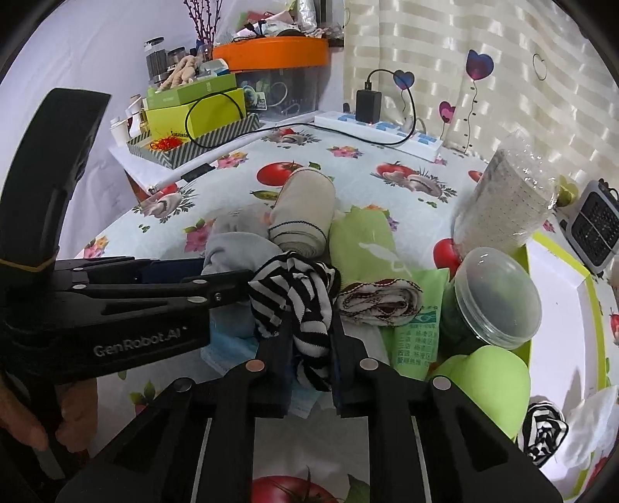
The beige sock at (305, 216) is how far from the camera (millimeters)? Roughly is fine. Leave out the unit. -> 172
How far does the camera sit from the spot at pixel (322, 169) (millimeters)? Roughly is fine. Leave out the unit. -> 310
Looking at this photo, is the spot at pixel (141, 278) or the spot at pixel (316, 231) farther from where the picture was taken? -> spot at pixel (316, 231)
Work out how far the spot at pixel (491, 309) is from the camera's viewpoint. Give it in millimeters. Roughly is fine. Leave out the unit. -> 100
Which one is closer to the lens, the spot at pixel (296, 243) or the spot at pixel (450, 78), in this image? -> spot at pixel (296, 243)
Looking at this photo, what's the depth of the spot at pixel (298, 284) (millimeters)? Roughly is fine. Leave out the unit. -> 118
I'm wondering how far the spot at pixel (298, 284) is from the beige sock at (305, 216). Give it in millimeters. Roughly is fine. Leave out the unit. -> 69
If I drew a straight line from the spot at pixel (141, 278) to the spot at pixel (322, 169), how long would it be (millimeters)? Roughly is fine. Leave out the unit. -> 261
